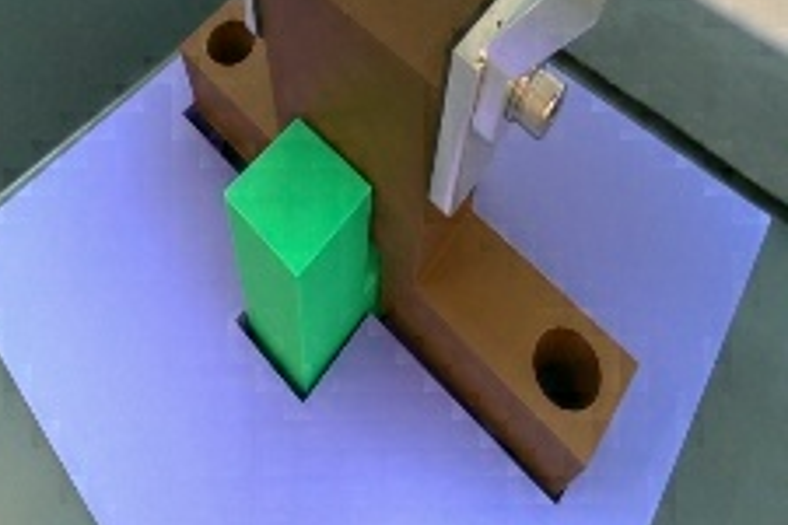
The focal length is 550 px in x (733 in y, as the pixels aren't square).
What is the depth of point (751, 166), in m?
0.283
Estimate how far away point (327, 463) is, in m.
0.171
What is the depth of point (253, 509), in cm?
16.5
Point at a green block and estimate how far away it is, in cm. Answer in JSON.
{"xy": [299, 250], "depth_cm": 14.5}
